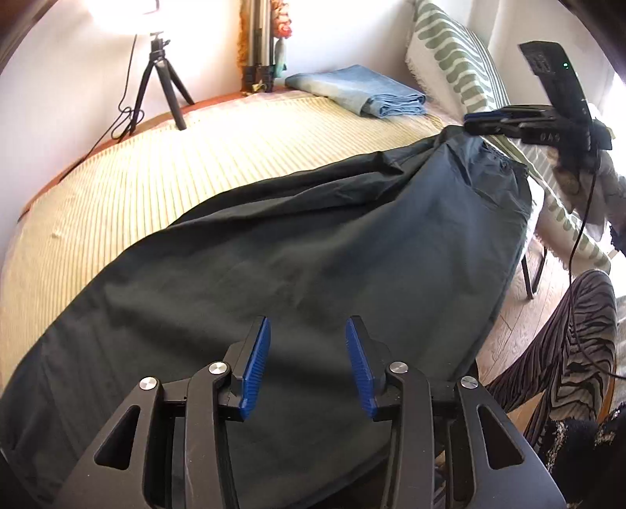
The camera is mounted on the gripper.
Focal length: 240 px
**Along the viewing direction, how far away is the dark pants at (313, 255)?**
About 18.7 centimetres

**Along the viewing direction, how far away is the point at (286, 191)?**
About 22.6 centimetres

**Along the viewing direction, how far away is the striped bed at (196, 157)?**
About 27.2 centimetres

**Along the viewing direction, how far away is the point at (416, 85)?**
About 64.9 centimetres

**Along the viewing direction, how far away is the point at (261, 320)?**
About 11.0 centimetres

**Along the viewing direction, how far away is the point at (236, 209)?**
About 20.4 centimetres

